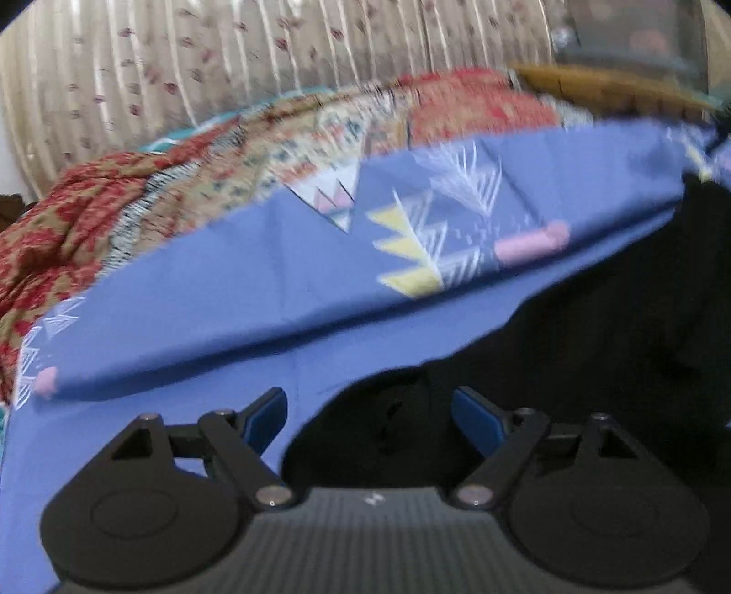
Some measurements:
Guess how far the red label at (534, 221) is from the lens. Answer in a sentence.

This image doesn't seem to have a red label in it.

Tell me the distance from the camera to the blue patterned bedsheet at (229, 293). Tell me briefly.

Approximately 27.8 cm.

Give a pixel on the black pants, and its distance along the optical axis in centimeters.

(571, 366), 17.9 cm

